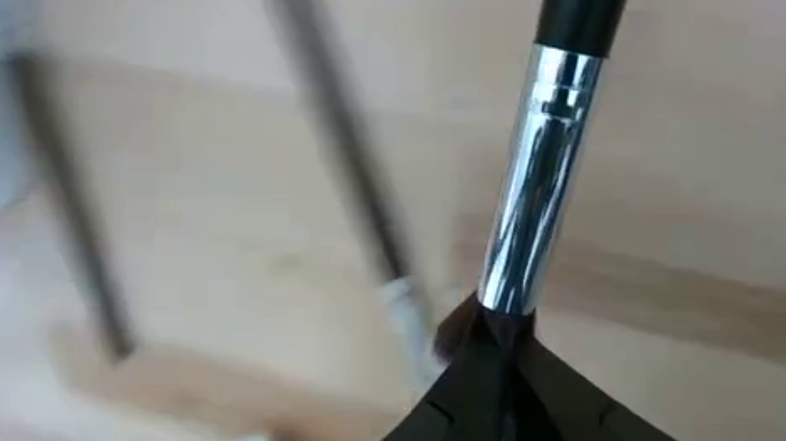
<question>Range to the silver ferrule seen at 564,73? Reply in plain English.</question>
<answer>3.3 inches, roughly.</answer>
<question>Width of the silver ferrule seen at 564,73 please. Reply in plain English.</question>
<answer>The silver ferrule seen at 564,73: about 0.4 inches.</answer>
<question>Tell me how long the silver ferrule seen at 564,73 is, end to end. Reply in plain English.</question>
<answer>I make the silver ferrule seen at 564,73 about 1.8 inches.</answer>
